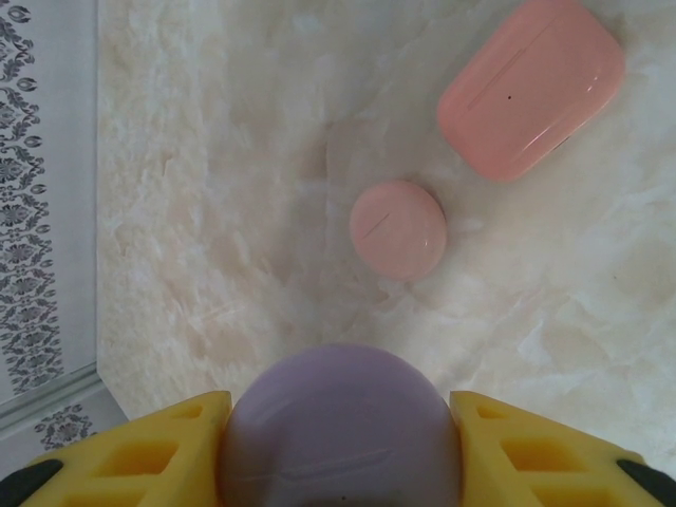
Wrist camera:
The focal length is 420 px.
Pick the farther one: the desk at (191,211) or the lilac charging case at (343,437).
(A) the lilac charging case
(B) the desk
B
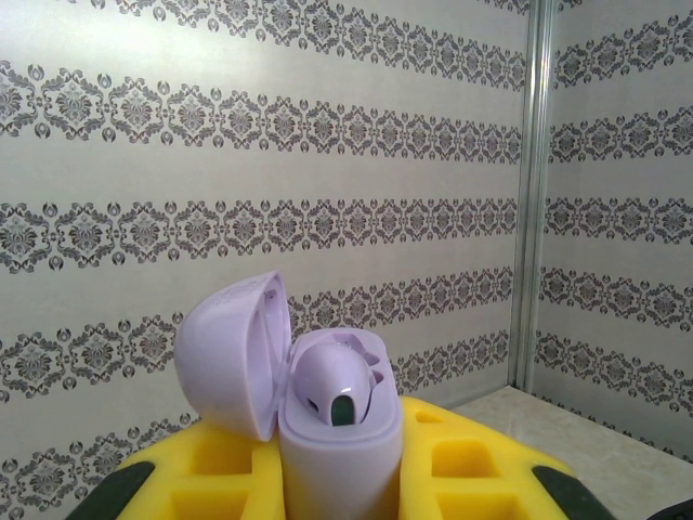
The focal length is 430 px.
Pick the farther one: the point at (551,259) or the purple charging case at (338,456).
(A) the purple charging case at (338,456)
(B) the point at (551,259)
B
